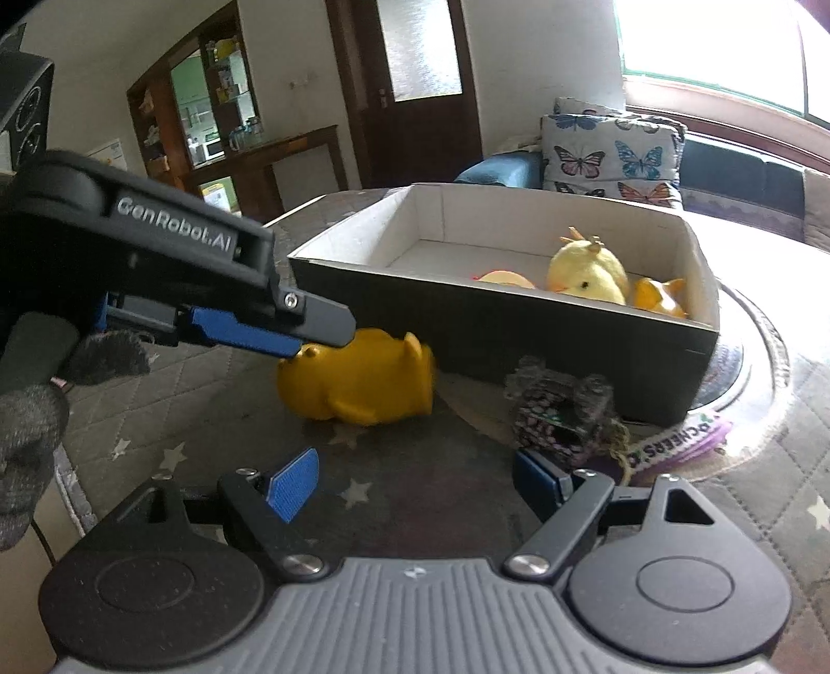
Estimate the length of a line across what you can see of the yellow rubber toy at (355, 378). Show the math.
Actual size ≈ 8.7 cm
Opposite edges: (278, 391), (435, 366)
Size in pixels = √((435 - 278)² + (391 - 366)²) = 159 px
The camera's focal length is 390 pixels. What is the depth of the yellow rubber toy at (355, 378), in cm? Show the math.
Distance = focal length × actual size / size in pixels = 390 × 8.7 / 159 = 21.3 cm
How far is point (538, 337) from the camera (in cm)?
19.4
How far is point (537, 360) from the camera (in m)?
0.201
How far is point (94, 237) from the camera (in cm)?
6.6
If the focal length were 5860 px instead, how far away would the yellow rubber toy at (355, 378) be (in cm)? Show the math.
Distance = focal length × actual size / size in pixels = 5860 × 8.7 / 159 = 320.6 cm
